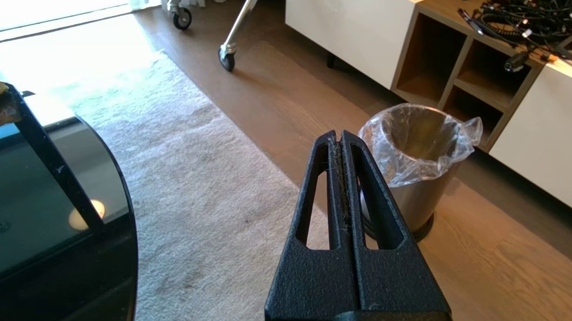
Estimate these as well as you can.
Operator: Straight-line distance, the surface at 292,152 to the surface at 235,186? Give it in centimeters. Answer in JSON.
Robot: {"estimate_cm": 22.3}
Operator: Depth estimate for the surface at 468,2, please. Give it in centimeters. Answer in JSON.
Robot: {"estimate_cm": 97.9}
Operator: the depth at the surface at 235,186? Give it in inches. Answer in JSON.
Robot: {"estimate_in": 40.3}
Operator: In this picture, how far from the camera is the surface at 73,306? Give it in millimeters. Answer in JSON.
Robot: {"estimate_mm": 339}
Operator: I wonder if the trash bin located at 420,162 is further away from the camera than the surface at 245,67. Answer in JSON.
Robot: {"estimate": false}
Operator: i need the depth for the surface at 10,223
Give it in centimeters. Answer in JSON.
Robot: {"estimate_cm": 39.6}
